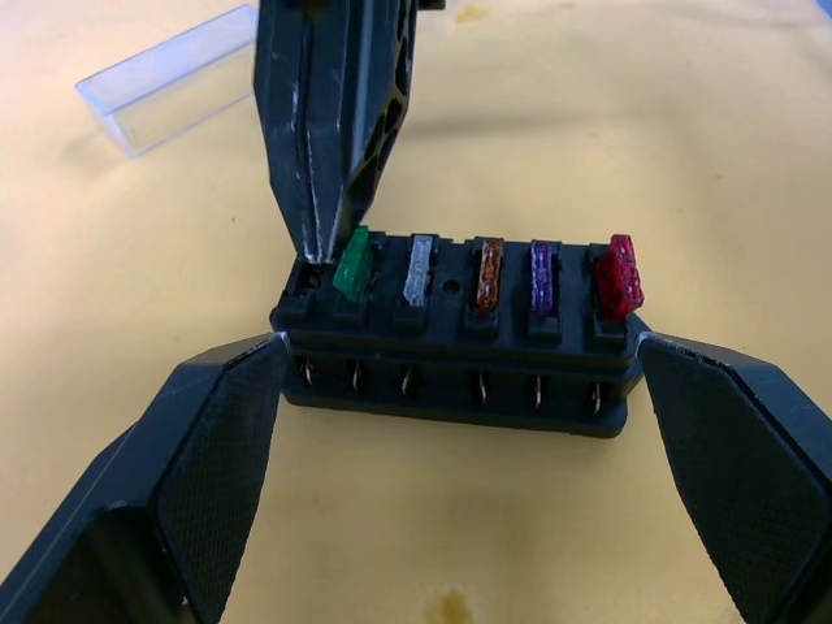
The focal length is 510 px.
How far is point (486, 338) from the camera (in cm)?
12.4
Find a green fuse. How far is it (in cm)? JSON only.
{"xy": [351, 280], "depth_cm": 12.5}
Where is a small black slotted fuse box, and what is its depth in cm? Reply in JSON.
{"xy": [495, 332], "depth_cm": 12.2}
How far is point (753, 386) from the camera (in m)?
0.069
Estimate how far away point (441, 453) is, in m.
0.137
